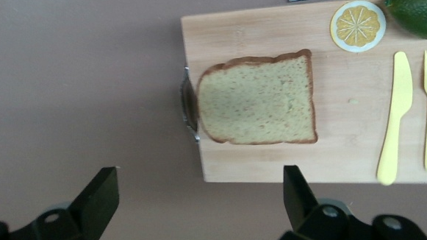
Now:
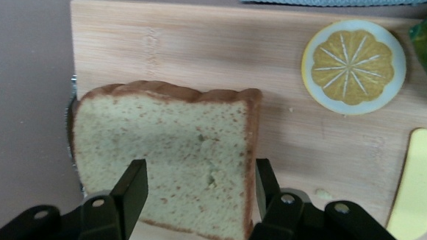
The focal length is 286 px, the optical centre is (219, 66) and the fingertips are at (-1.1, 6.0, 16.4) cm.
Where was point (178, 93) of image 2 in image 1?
[263, 59]
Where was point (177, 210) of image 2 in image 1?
[271, 130]
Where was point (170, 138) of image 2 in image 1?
[263, 87]
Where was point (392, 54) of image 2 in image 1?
[377, 15]
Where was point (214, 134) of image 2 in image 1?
[289, 78]
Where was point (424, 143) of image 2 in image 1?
[401, 59]
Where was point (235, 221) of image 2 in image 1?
[307, 127]
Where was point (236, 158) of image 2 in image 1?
[303, 88]
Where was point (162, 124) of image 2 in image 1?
[256, 79]
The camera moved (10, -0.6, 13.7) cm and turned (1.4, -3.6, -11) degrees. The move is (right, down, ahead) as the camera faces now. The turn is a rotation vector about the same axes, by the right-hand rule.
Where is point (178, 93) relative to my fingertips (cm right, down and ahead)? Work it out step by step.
In image 1: (263, 59)
Lens distortion: small
Corrected for the turn = (263, 59) rotated by (-1.4, 3.6, 11) degrees = (281, 76)
Disparity in x = 281 − 178 = 103 px
Pixels from centre = 281 − 219 = 62 px
Depth = (focal length × move right − pixels from centre × move ahead) / disparity = (286 × 10 − 62 × 13.7) / 103 = (2860 − 849.4) / 103 = 2010.6 / 103 = 19.5 cm
Right of the camera = (x − centre x) × depth / focal length = (178 − 219) × 19.5 / 286 = -2.8 cm
Down from the camera = (y − centre y) × depth / focal length = (93 − 66) × 19.5 / 286 = 1.8 cm
From the fingertips = (right, down, depth) − fingertips = (-2.8, 1.8, 19.5) − (-1.1, 6.0, 16.4) = (-1.7, -4.2, 3.1) cm
Would the fingertips close on that exact spot? no
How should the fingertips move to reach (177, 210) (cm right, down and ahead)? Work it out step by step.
In image 1: (271, 130)
Lens distortion: small
Corrected for the turn = (271, 130) rotated by (-1.4, 3.6, 11) degrees = (276, 149)
Disparity in x = 276 − 177 = 99 px
Pixels from centre = 276 − 219 = 57 px
Depth = (focal length × move right − pixels from centre × move ahead) / disparity = (286 × 10 − 57 × 13.7) / 99 = (2860 − 780.9) / 99 = 2079.1 / 99 = 21.0 cm
Right of the camera ≈ -3.2 cm
Down from the camera ≈ 10.7 cm
From the fingertips = (right, down, depth) − fingertips = (-3.2, 10.7, 21.0) − (-1.1, 6.0, 16.4) = (-2.1, 4.7, 4.6) cm
Would the fingertips close on that exact spot? no
